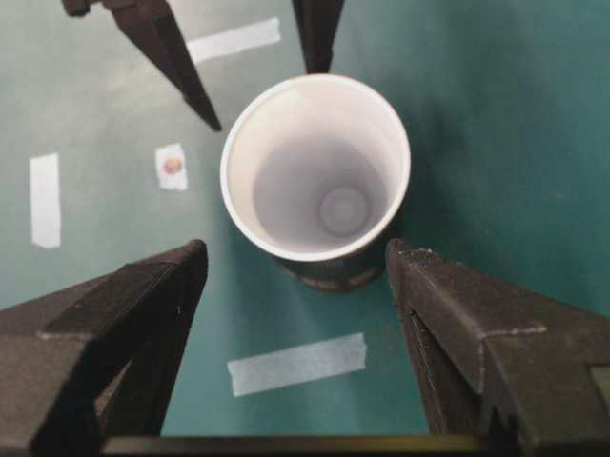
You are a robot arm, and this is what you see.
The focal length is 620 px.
The image puts the cup at [319, 171] at a depth of 315 millimetres.
In camera coordinates, the spot at pixel [335, 175] has a depth of 320 millimetres.
Given the spot at pixel [467, 32] and the spot at pixel [146, 343], the farther one from the lens is the spot at pixel [467, 32].
The spot at pixel [559, 210] lies at roughly 326 millimetres from the camera.
The depth at the spot at pixel [270, 65] is 384 millimetres.
From the spot at pixel [559, 210] to the cup at [319, 171] it is 129 millimetres.
The distance from the camera to the spot at pixel [352, 355] is 315 millimetres.
